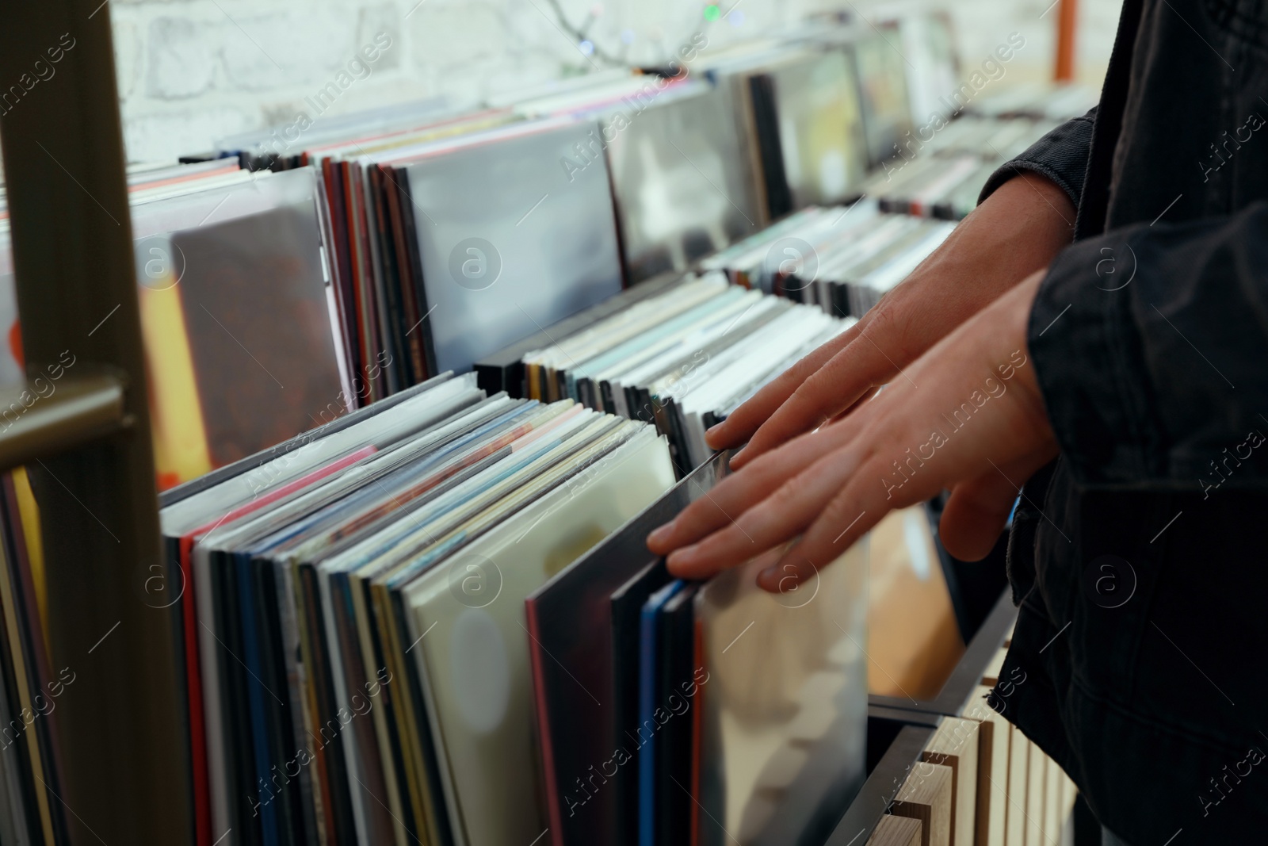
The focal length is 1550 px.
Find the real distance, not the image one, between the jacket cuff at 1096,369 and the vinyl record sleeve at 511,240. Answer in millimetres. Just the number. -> 846
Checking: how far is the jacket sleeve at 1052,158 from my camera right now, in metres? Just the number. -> 1.187
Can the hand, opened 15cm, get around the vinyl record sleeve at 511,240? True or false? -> False.
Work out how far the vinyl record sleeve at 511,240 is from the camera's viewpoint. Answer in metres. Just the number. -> 1.595
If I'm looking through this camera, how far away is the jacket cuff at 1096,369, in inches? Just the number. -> 33.7
